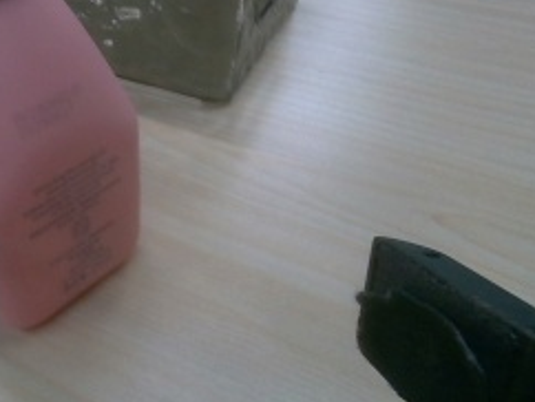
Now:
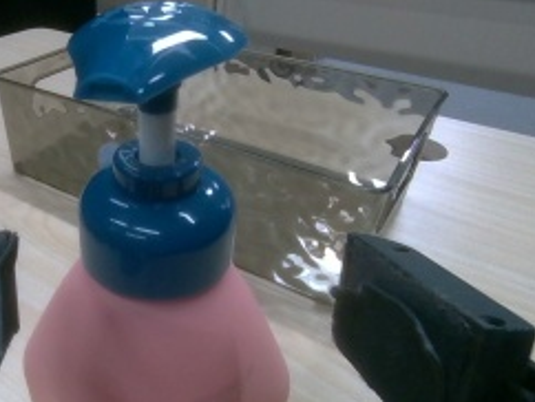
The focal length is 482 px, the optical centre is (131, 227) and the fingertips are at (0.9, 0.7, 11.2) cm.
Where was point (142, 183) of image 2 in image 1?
out of view
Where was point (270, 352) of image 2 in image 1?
[103, 79]
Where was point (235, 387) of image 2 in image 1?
[62, 104]
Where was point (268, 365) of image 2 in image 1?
[101, 90]
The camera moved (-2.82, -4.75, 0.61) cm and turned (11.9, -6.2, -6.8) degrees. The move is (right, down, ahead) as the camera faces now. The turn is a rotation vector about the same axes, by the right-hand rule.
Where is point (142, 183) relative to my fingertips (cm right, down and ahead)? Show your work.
Same point in image 1: out of view, so can't triangulate
Depth by eye ~ 10.2 cm
Right of the camera = (x - centre x) * depth / focal length = (142 - 131) * 10.2 / 482 = 0.2 cm
Down from the camera = (y - centre y) * depth / focal length = (183 - 227) * 10.2 / 482 = -0.9 cm
From the fingertips = (right, down, depth) - fingertips = (0.2, -0.9, 10.2) - (0.9, 0.7, 11.2) = (-0.7, -1.6, -1.0) cm
If I closed now, would that point be between the fingertips? no
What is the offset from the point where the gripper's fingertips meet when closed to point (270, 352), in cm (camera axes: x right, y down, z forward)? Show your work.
Same point in image 1: (103, 79)
Lens distortion: small
Without the rotation = (103, 79) rotated by (-11.9, 6.2, 6.8) degrees = (167, 184)
Parallax in y = 184 - 352 = -168 px
Pixels from centre = 184 - 227 = -43 px
Depth = (focal length * move down - pixels from centre * move ahead) / parallax = (482 * (-4.75) - (-43) * 0.61) / (-168) = (-2289.5 - (-26.23)) / (-168) = -2263.27 / (-168) = 13.5 cm
Right of the camera = (x - centre x) * depth / focal length = (270 - 131) * 13.5 / 482 = 3.9 cm
Down from the camera = (y - centre y) * depth / focal length = (352 - 227) * 13.5 / 482 = 3.5 cm
From the fingertips = (right, down, depth) - fingertips = (3.9, 3.5, 13.5) - (0.9, 0.7, 11.2) = (3.0, 2.8, 2.3) cm
If I closed now, would that point be between the fingertips? no
